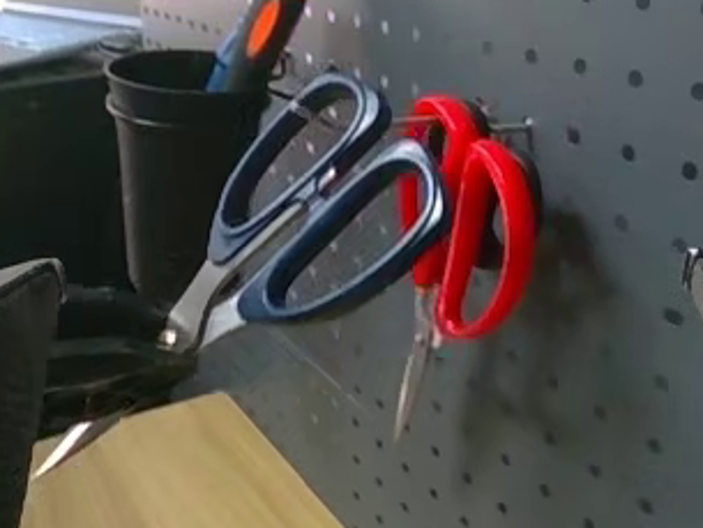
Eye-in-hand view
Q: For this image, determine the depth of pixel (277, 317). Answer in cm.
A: Pixel (277, 317) sits about 27 cm away.
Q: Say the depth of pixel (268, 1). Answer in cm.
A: Estimated at 43 cm.
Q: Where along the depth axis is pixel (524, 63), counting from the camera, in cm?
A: Maybe 31 cm.
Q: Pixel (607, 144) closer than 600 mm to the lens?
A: yes
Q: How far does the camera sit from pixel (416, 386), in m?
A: It's 0.42 m away.
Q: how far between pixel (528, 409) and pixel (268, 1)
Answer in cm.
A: 22 cm or so.
